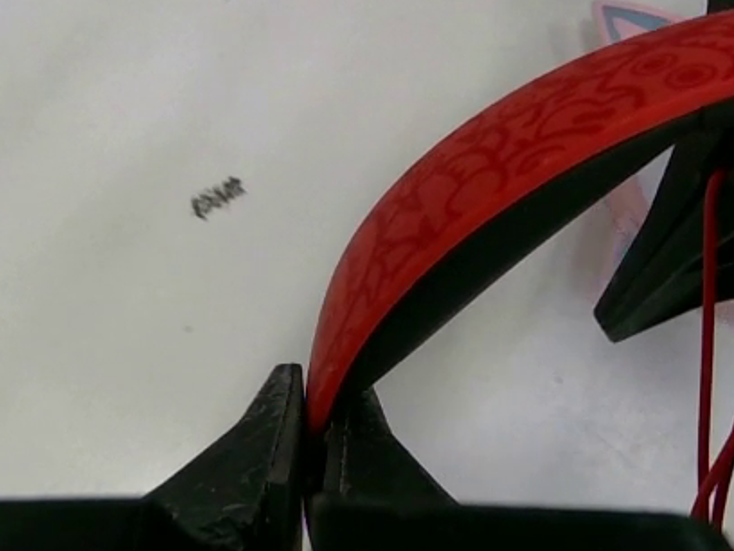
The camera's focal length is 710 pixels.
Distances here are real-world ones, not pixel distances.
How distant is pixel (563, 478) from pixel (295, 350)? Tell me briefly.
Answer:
They're about 0.145 m apart.
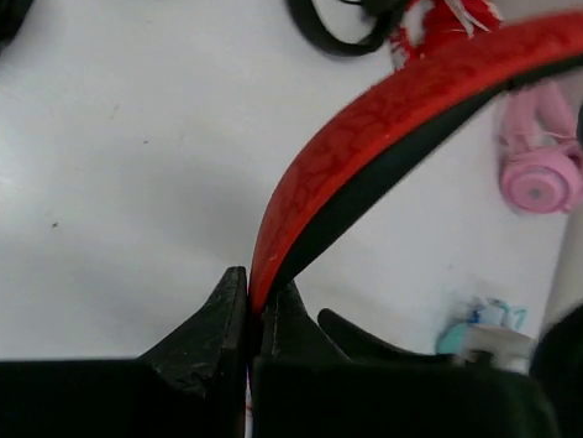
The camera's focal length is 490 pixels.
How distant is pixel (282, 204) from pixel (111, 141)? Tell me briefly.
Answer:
They're about 0.345 m apart.
